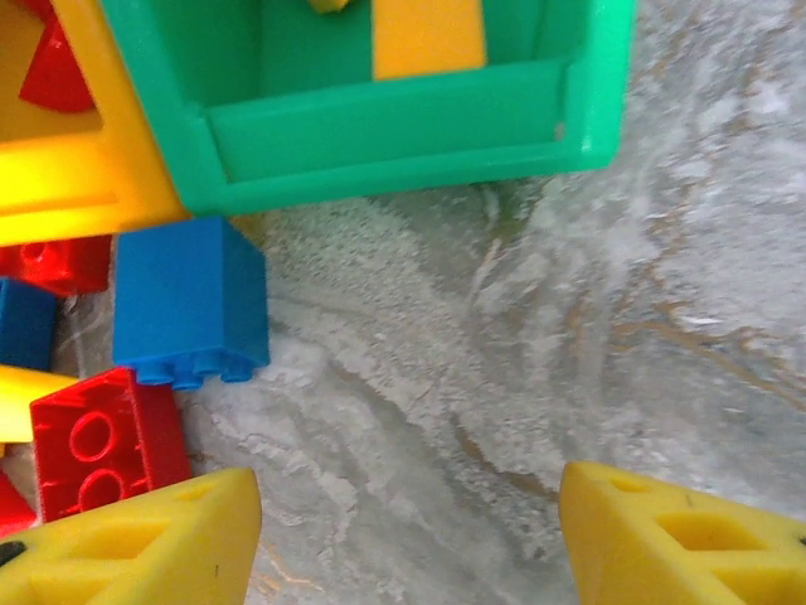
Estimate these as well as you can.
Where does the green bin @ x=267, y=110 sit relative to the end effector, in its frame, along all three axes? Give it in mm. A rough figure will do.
Left: 36 millimetres / up: 63 millimetres / forward: 66 millimetres
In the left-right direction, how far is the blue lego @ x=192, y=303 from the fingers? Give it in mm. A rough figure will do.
Left: 58 millimetres
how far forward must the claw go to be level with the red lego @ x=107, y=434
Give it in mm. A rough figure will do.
~40 millimetres
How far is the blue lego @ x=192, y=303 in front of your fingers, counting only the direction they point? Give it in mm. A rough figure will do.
~49 millimetres
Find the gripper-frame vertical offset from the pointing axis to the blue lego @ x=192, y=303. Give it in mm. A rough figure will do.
Up: 16 millimetres
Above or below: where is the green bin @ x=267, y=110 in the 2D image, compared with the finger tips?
Above
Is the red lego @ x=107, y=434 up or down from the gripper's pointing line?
Down
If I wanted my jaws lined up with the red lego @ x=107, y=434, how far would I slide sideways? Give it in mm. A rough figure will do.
Left: 85 millimetres
